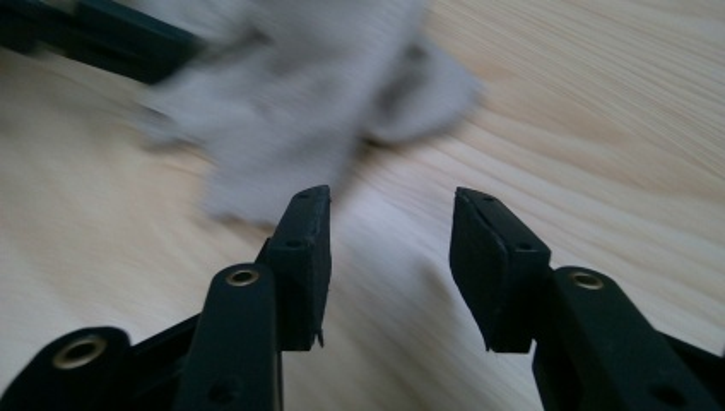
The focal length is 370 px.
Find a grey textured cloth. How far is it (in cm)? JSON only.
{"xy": [324, 74], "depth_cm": 14.0}
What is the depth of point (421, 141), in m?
0.143
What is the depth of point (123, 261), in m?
0.120
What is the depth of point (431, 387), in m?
0.105
